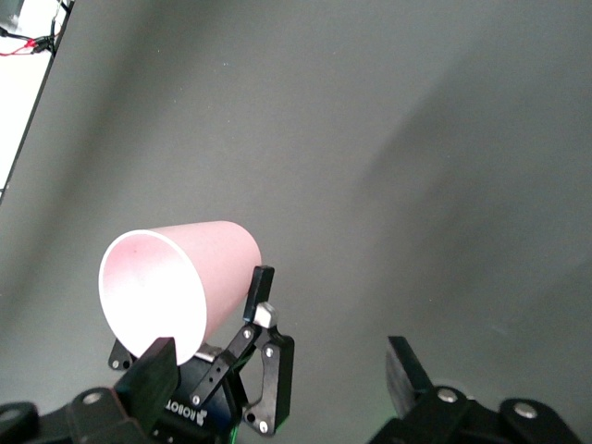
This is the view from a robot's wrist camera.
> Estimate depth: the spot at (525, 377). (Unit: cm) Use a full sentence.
In this image, the depth of the spot at (525, 377) is roughly 59.3 centimeters.
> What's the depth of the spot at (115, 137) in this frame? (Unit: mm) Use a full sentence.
From where the picture was taken, the spot at (115, 137) is about 598 millimeters away.
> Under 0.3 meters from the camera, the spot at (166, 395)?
Yes.
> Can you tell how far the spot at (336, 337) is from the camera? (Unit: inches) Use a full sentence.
Seen from the camera, the spot at (336, 337) lies at a depth of 25.2 inches.
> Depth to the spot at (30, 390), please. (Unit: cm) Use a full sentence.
The spot at (30, 390) lies at roughly 85.9 centimeters from the camera.
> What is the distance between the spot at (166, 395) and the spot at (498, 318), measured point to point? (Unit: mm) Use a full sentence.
distance from the spot at (166, 395) to the spot at (498, 318) is roughly 579 millimeters
